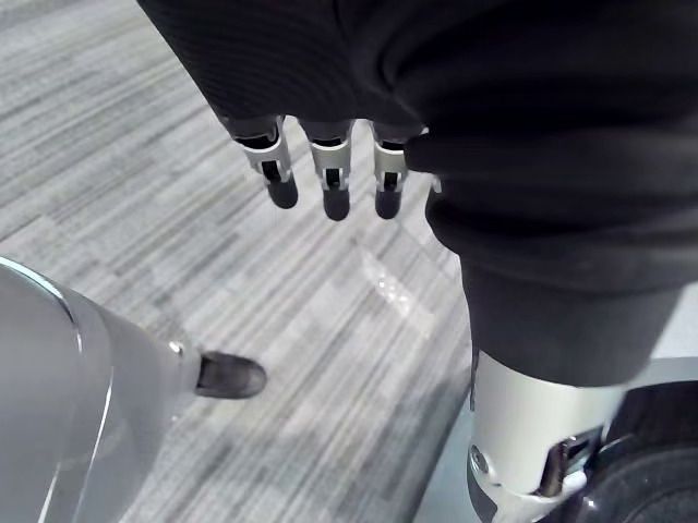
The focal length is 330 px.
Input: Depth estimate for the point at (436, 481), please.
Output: 62.8 centimetres
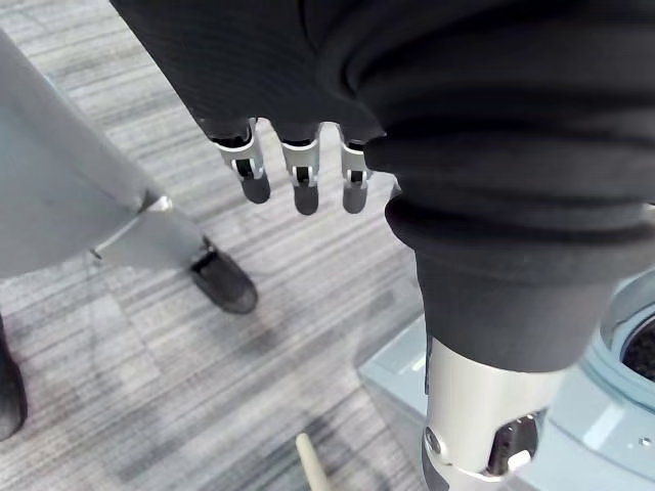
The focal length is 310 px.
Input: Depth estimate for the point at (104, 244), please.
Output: 17.4 centimetres
